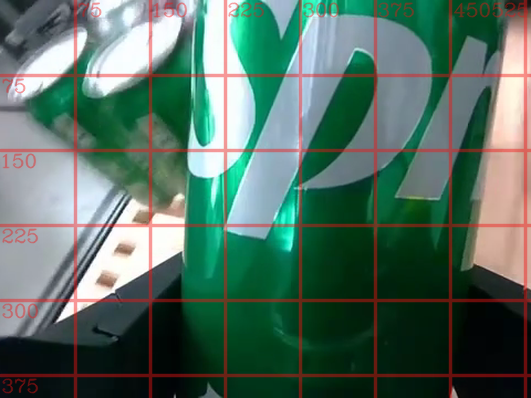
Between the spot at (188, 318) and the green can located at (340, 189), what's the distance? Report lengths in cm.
I get 4 cm.
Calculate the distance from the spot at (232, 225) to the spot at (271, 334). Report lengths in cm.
Just about 2 cm.
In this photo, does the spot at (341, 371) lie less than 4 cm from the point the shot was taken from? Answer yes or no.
No.
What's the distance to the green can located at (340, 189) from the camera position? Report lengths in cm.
It's about 6 cm away.
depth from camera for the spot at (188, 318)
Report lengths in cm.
Approximately 7 cm.
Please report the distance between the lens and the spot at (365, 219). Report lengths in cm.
About 6 cm from the camera.
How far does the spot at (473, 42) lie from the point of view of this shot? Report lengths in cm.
About 6 cm from the camera.
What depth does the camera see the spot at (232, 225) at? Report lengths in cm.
Estimated at 6 cm.
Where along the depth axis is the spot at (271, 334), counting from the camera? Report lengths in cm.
I'd say 6 cm.
